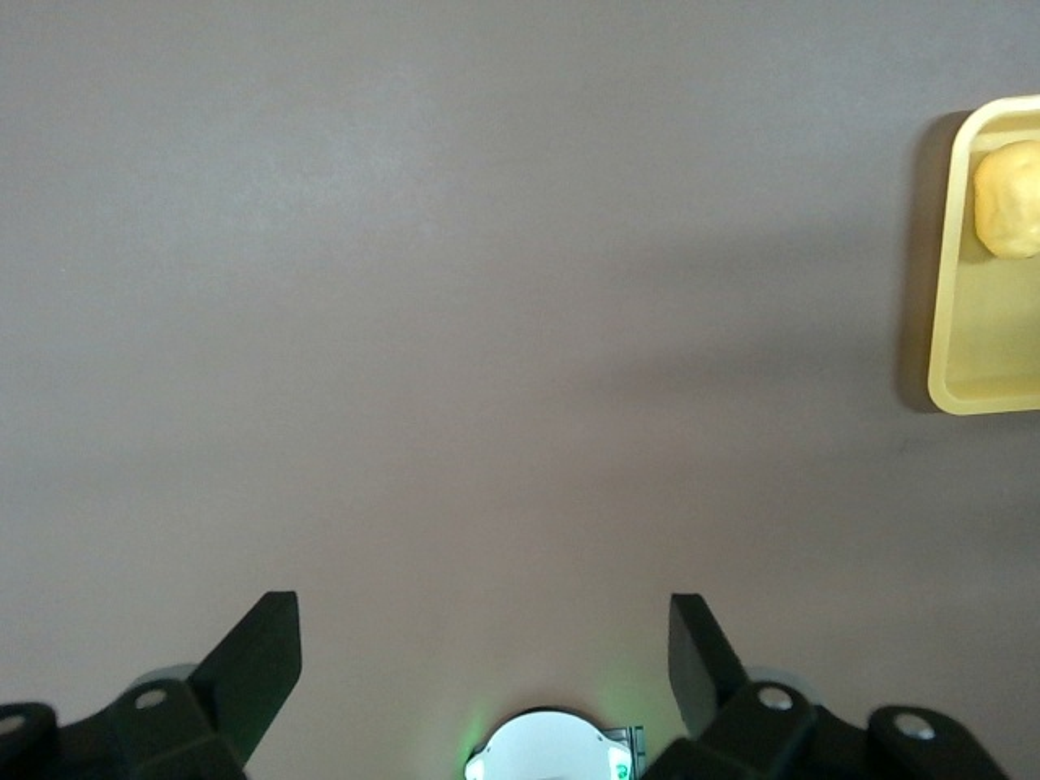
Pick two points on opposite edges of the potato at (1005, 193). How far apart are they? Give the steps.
Actual span ≈ 8.7 cm
Edges: (1005, 147), (1005, 257)
Span in the image = 257 - 147 = 110 px
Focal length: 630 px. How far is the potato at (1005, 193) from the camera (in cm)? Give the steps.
Distance = focal length × actual span / span in the image = 630 × 8.7 / 110 = 49.8 cm
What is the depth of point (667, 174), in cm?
53.2
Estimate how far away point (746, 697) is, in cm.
10.7
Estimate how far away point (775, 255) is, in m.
0.55
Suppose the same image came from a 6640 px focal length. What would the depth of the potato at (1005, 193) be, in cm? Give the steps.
Distance = focal length × actual span / span in the image = 6640 × 8.7 / 110 = 525.2 cm
